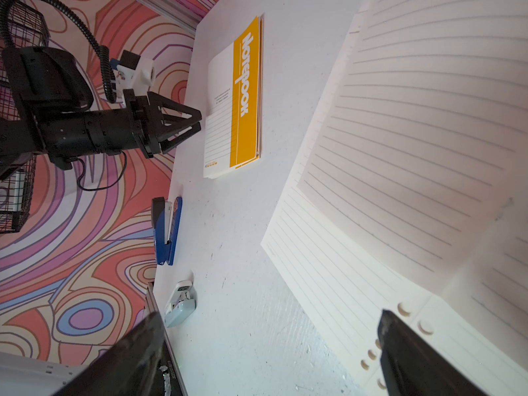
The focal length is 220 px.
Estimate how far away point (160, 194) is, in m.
0.664
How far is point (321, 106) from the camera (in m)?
0.217
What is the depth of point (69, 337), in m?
0.587
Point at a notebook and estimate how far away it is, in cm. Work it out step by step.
Location: (233, 118)
Endpoints: (231, 170), (235, 40)
Size in pixels = √((235 − 231)² + (170 − 40)²) = 130 px
True size ≈ 21.6 cm
Distance = focal length × true size / size in pixels = 220 × 21.6 / 130 = 36.6 cm
